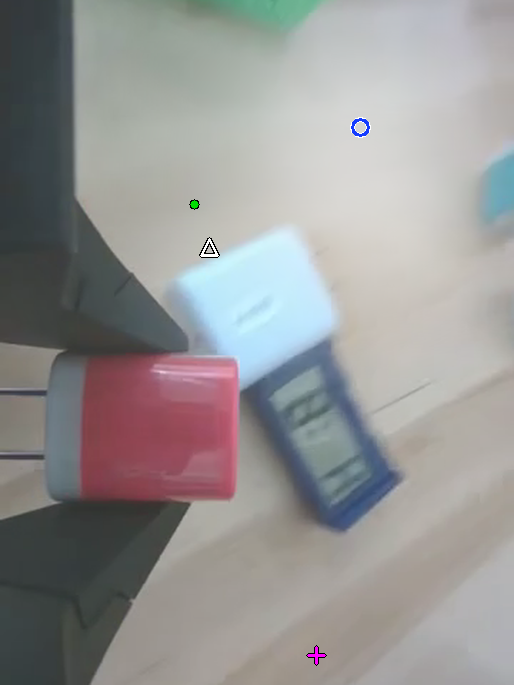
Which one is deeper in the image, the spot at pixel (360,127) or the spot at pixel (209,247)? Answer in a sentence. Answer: The farther one is the spot at pixel (360,127).
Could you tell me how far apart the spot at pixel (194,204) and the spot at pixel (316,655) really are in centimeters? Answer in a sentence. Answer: The distance is about 16.5 centimetres.
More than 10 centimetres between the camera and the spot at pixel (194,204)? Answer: yes
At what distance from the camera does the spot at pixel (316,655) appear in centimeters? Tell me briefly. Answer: 15.6 centimetres, roughly.
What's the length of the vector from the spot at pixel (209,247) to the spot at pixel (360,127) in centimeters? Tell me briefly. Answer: Close to 9.1 centimetres.
